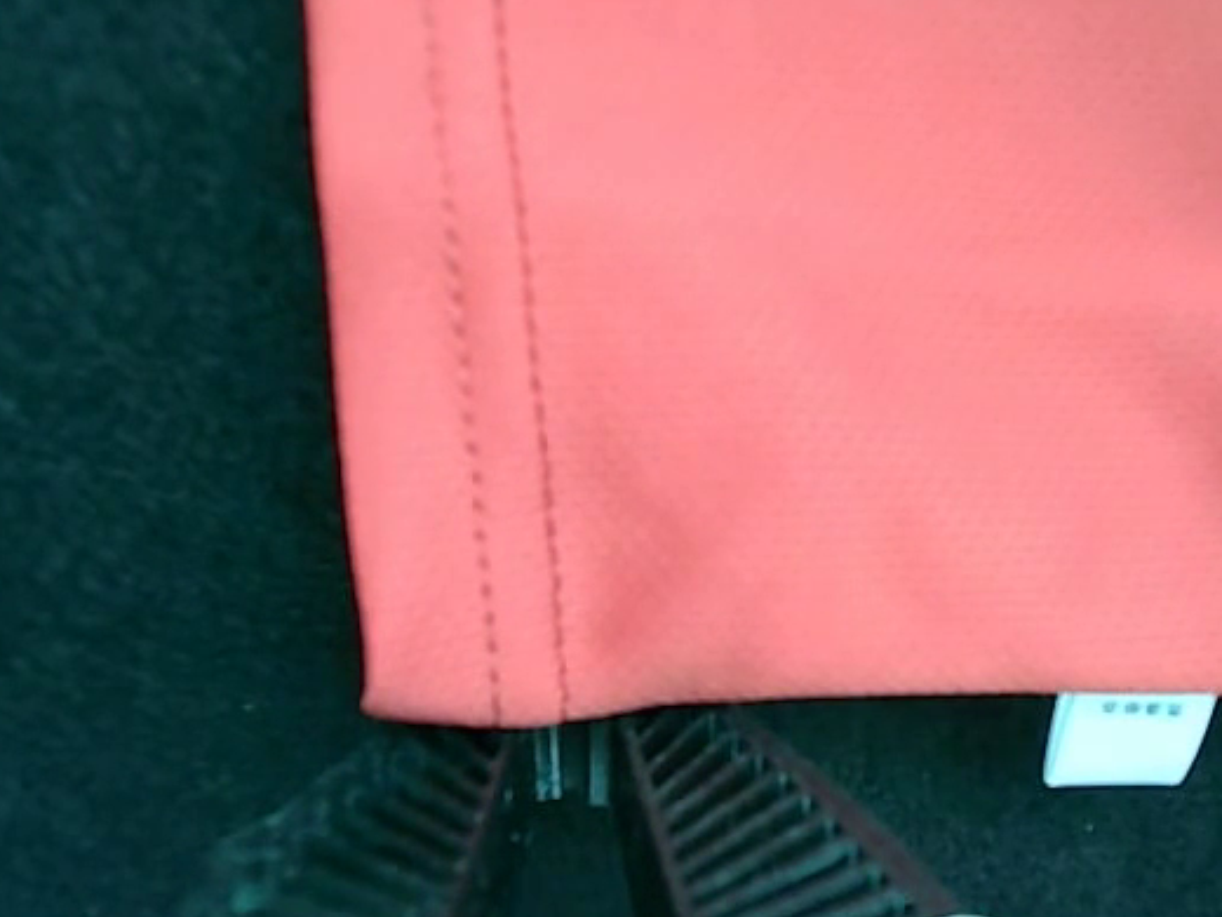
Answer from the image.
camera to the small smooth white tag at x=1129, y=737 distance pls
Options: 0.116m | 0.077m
0.116m
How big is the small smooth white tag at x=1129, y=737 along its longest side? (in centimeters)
1.7cm
